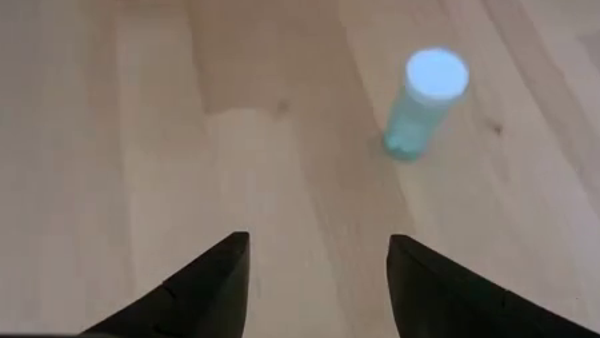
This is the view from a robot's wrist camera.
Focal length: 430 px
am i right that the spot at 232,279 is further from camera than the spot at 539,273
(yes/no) No.
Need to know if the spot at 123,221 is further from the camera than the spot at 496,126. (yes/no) No.
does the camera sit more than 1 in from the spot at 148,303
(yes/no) Yes.
